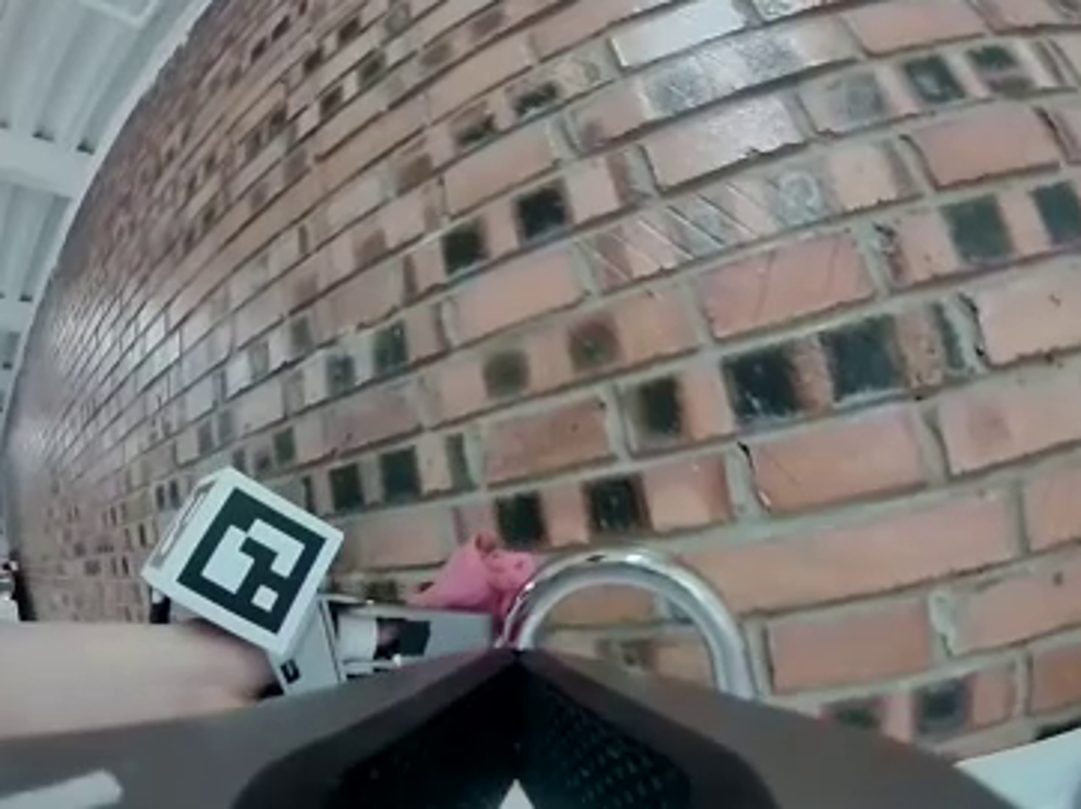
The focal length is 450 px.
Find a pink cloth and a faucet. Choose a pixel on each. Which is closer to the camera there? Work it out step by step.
Pink cloth: pixel (482, 580), depth ≈ 26.4 cm
Faucet: pixel (592, 568), depth ≈ 23.8 cm
Depths: 23.8 < 26.4
Closer: faucet
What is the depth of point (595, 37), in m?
0.319
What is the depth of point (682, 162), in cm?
29.3
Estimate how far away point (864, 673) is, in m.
0.237
